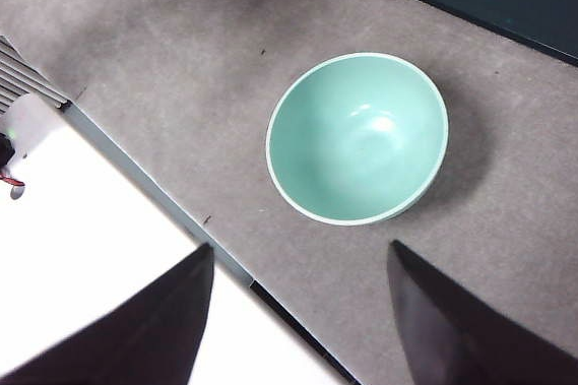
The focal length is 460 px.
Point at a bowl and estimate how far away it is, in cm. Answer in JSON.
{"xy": [357, 138], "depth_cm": 34.9}
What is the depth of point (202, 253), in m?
0.114
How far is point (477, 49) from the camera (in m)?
0.343
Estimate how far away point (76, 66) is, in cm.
50.1
